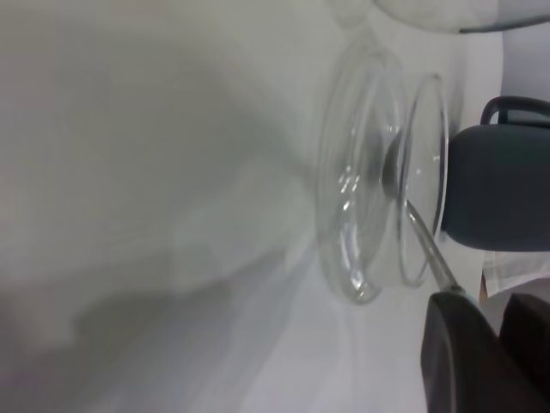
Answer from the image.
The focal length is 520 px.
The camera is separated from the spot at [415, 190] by 31.2 centimeters.
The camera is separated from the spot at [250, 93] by 13.5 centimeters.
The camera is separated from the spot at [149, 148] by 10.3 centimeters.
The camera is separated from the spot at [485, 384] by 9.0 centimeters.
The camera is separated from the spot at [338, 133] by 19.3 centimeters.
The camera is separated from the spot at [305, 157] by 16.9 centimeters.
